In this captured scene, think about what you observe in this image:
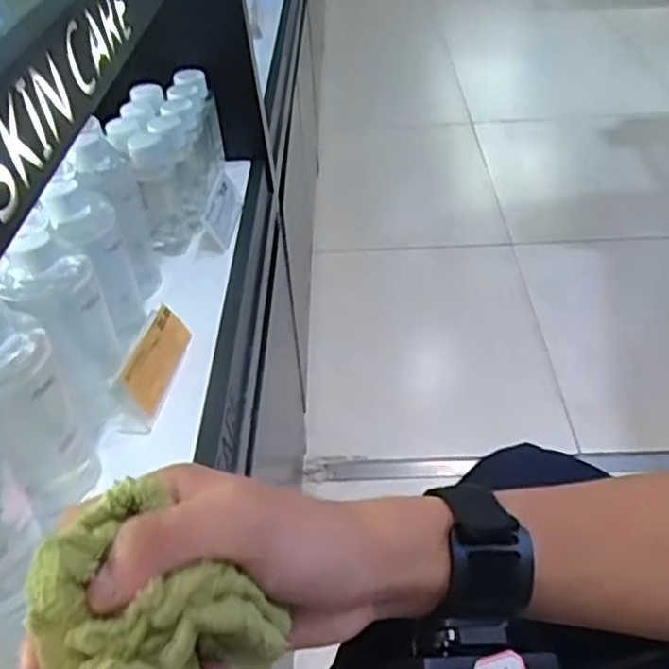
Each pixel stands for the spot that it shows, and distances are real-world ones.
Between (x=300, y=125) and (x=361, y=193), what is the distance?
1.118ft

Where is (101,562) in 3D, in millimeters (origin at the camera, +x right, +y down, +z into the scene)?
(-78, 76, 237)

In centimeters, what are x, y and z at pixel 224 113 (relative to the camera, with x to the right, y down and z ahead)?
(-11.4, -22.9, 73.6)

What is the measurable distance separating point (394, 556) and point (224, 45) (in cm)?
57.7

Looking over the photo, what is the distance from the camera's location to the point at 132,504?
25.4 centimetres

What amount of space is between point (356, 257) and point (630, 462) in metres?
0.628

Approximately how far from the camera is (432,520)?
0.292 metres

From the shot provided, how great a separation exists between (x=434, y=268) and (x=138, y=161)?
34.16 inches

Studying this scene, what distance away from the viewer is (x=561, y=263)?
1432mm

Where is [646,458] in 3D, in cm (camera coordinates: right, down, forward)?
(45.6, 18.1, 103.7)

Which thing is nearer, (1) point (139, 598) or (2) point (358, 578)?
(1) point (139, 598)

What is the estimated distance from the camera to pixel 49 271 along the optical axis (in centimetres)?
42.4

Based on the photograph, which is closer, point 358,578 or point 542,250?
point 358,578

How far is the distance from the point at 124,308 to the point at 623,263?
3.983 ft

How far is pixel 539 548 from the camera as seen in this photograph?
0.978 feet

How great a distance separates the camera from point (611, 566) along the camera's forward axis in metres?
0.297

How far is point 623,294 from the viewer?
146.7 centimetres

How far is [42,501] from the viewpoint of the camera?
40.5cm

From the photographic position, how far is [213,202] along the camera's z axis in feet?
2.094

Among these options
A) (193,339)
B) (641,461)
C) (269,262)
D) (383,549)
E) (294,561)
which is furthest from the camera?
(641,461)

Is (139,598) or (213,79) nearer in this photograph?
(139,598)

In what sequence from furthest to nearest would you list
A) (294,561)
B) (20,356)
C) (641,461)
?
(641,461)
(20,356)
(294,561)

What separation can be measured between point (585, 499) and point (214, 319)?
0.330 metres
